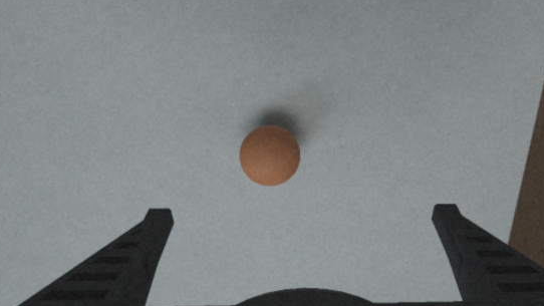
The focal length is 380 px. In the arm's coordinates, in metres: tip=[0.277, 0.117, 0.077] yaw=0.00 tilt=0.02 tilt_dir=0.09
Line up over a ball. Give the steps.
Ball: pixel (269, 156)
Spot straight below the gripper: (297, 86)
Gap right in the image ~ -0.018 m
Gap up in the image ~ -0.029 m
Image right, in the arm's axes = (cos(yaw), sin(yaw)) = (cos(0.00), sin(0.00)) = (1.000, 0.000)
Image up, in the arm's axes = (-sin(yaw), cos(yaw)) = (0.000, 1.000)
Move = gap right * image right + gap up * image up = -0.018 * (1.000, 0.000) + (-0.029) * (0.000, 1.000) = (-0.018, -0.029) m
New position = tip + move = (0.277, 0.117) + (-0.018, -0.029) = (0.259, 0.088) m
Length of the move = sqrt((-0.018)**2 + (-0.029)**2) = 0.034 m
Lined up to begin with (within 0.02 m)? 0.034 >= 0.02, so no
